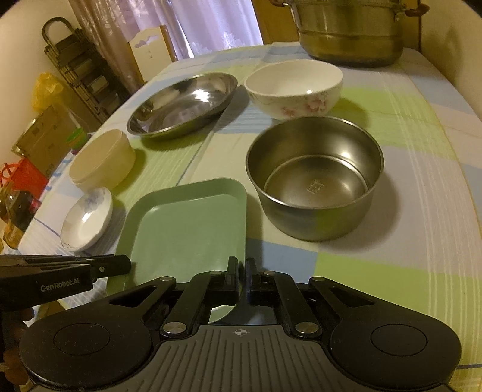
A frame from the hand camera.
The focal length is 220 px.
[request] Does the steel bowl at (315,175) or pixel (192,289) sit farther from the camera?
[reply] The steel bowl at (315,175)
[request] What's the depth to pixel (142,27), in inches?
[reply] 50 in
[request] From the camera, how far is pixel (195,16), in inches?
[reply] 47 in
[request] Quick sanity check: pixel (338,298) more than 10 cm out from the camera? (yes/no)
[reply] No
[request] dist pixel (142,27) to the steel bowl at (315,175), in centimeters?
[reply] 199 cm
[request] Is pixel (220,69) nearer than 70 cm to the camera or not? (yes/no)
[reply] Yes
